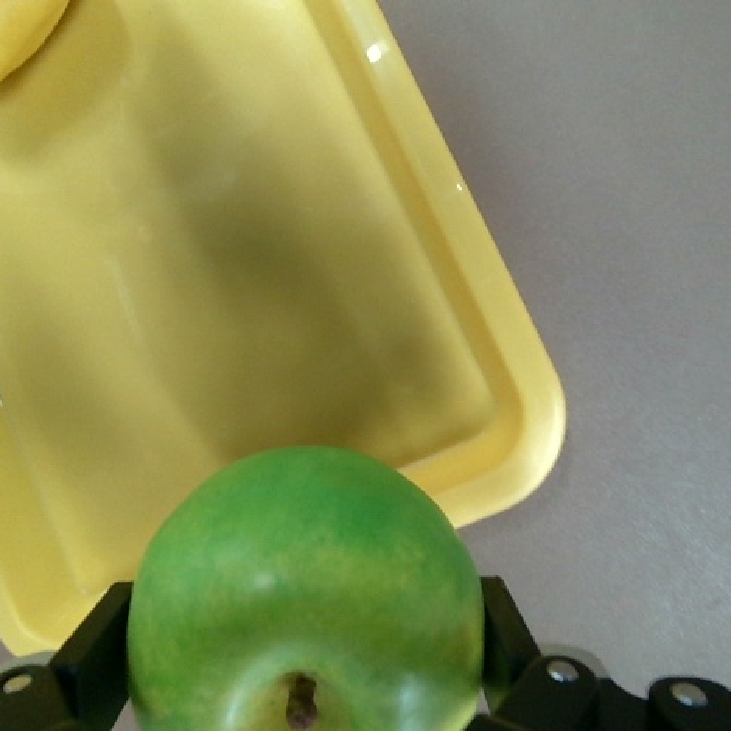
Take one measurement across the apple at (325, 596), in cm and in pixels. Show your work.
True size ≈ 7.2 cm
Endpoints: (132, 596), (479, 596)
Apparent size = 479 − 132 = 347 px
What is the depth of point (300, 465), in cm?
12.9
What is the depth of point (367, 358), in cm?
24.9
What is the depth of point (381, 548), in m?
0.116
